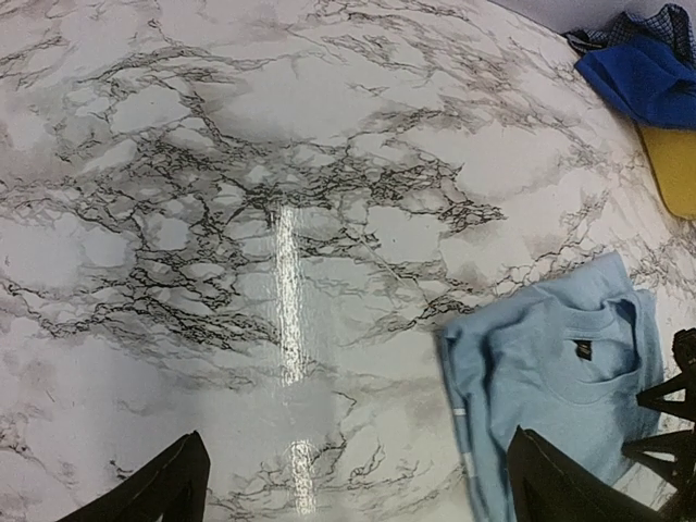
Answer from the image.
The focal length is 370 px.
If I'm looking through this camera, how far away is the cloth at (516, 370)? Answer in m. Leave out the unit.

0.252

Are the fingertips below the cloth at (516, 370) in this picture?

yes

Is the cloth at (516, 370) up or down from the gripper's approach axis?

down

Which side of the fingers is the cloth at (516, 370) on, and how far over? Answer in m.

0.120 to the right

